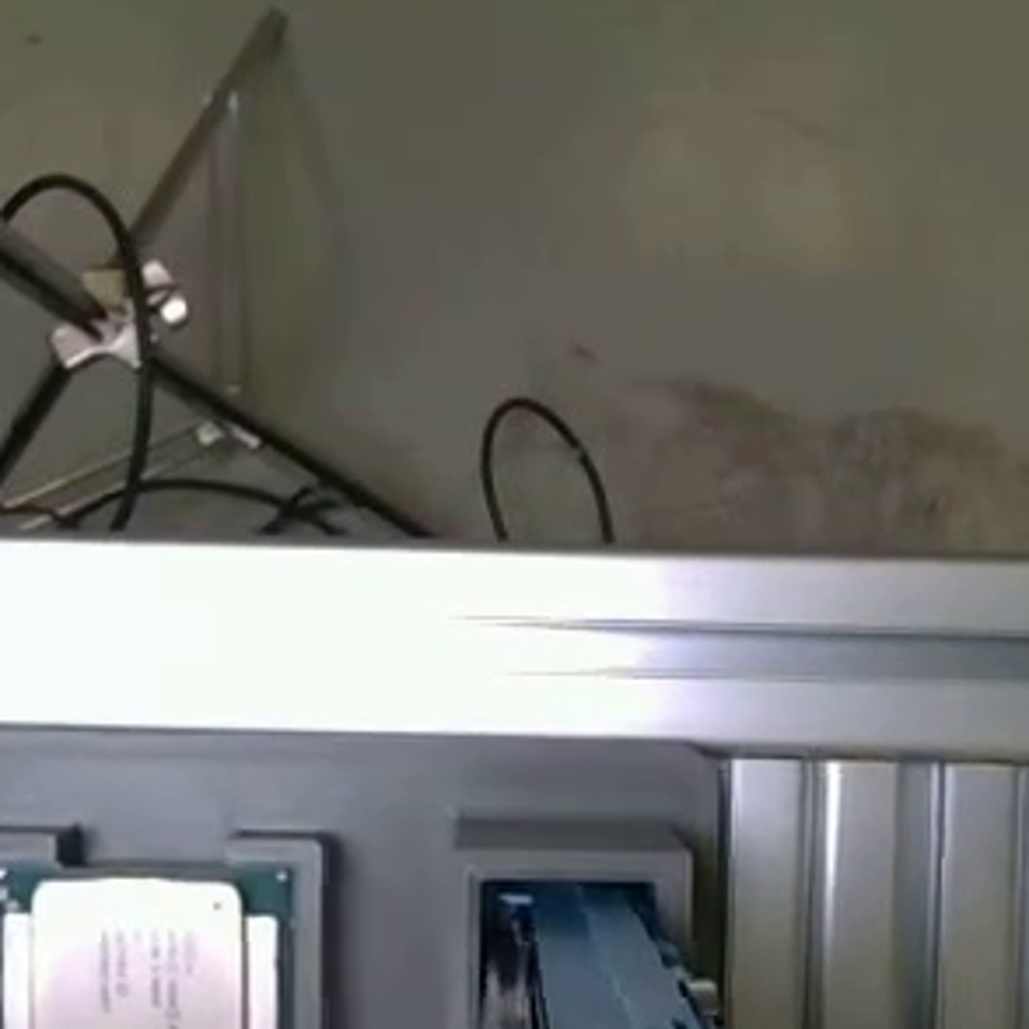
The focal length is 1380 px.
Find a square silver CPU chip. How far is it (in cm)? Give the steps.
Position in the image: (138, 957)
Edge pixels: (29, 995), (246, 995)
Apparent size = 246 - 29 = 217 px
Physical size ≈ 3.8 cm
Distance from the camera = focal length × physical size / apparent size = 1380 × 3.8 / 217 = 24.2 cm
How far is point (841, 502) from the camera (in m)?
1.097
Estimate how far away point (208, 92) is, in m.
1.104
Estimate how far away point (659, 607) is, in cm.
25.8
